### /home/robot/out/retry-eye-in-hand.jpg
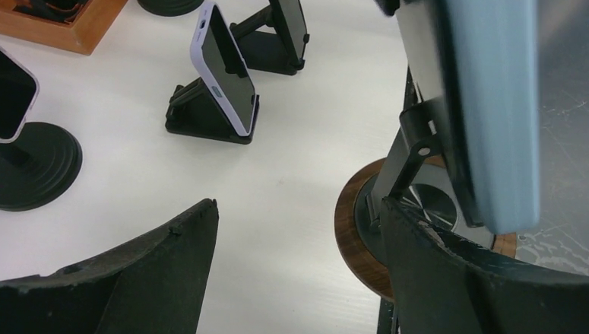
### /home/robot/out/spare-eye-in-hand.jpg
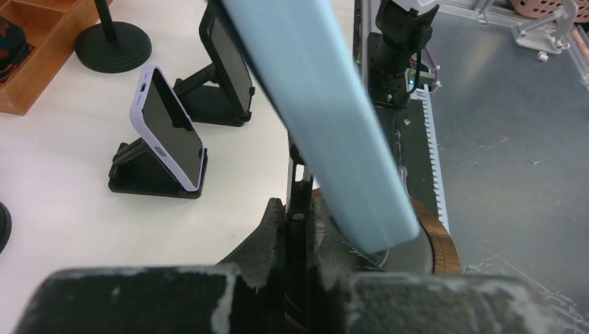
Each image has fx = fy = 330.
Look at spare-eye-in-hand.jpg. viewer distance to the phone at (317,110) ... 4.7 centimeters.
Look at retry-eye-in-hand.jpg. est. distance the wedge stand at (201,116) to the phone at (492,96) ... 40.9 centimeters.
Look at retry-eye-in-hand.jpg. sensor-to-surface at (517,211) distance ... 8.0 centimeters.
